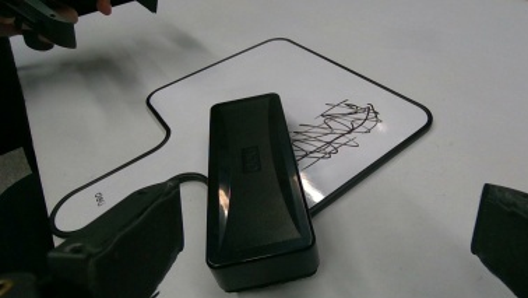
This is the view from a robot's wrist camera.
Tell me how wide the black eraser at column 261, row 253 is. [millimeters] Just the number.
=> 48
The black eraser at column 261, row 253 to the black scribble at column 351, row 119, how far in millimeters? Just the number.
=> 137
farther from camera: the black scribble or the black eraser at column 261, row 253?
=> black scribble
